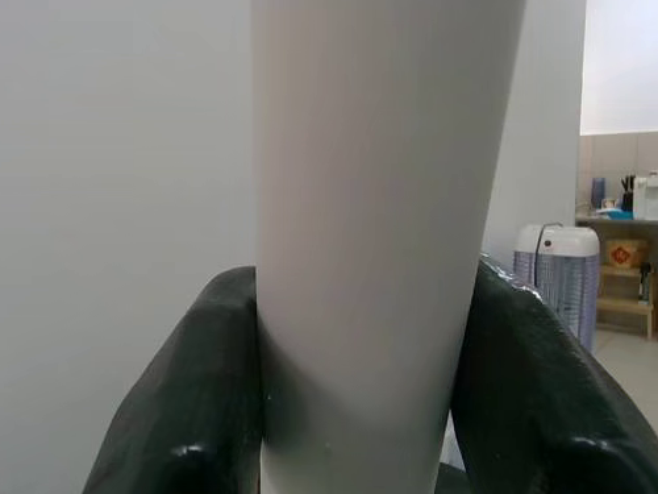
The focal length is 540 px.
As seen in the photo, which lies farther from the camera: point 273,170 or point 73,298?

Farther: point 73,298

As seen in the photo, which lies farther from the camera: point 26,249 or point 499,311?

Farther: point 26,249

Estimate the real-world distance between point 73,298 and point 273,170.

Looks like 46.5 centimetres.

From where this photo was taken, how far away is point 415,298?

I'd estimate 6.7 centimetres.

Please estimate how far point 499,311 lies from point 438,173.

~2.4 centimetres

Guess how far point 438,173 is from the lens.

Roughly 6.2 centimetres.

